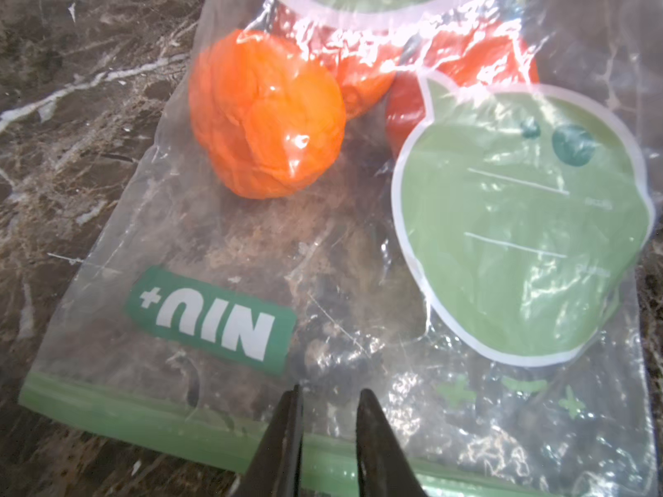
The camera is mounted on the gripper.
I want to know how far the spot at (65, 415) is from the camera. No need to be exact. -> 11 centimetres
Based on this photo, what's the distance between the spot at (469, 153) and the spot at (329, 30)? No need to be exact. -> 8 centimetres
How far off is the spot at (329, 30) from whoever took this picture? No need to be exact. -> 12 centimetres
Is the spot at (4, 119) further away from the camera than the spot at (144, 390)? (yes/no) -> yes
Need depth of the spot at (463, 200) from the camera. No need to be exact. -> 11 centimetres
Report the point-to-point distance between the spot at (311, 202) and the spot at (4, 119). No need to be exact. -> 17 centimetres
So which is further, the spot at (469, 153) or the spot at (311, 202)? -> the spot at (311, 202)
